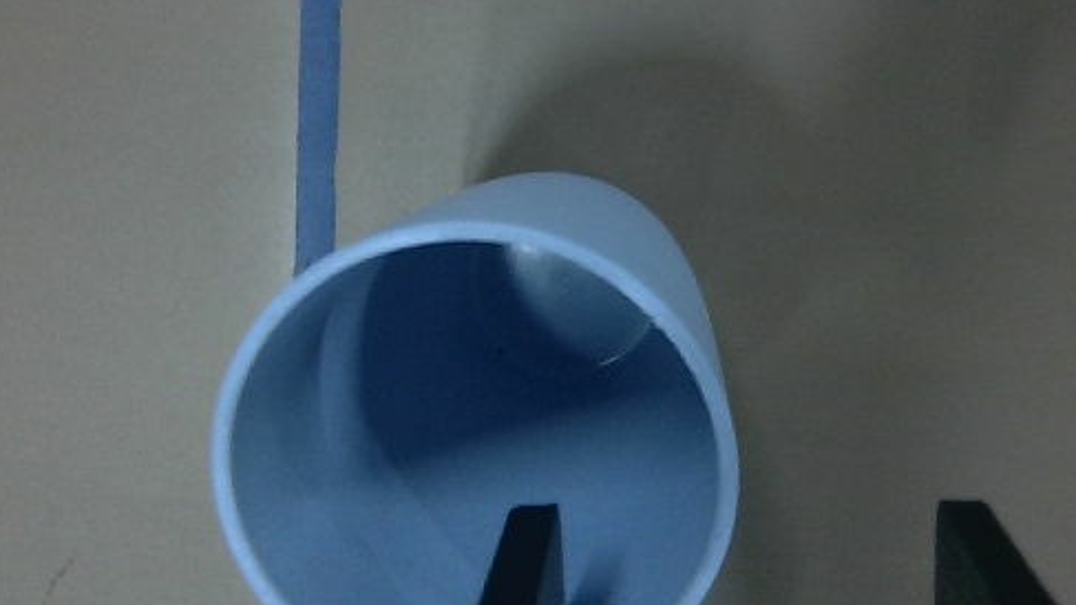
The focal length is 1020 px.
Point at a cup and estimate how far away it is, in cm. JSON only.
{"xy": [500, 352], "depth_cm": 24.5}
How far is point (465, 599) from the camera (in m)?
0.176
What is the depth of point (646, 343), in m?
0.246
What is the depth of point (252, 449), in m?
0.157
